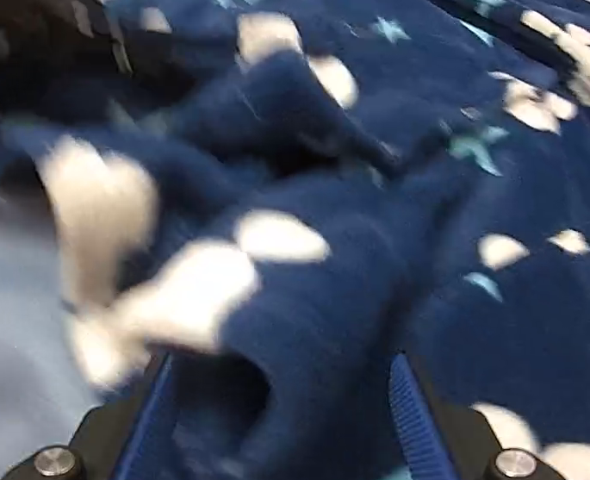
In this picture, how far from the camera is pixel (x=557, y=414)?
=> 172 millimeters
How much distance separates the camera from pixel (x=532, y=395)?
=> 175 millimeters
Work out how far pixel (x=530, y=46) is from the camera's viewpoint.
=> 353 millimeters
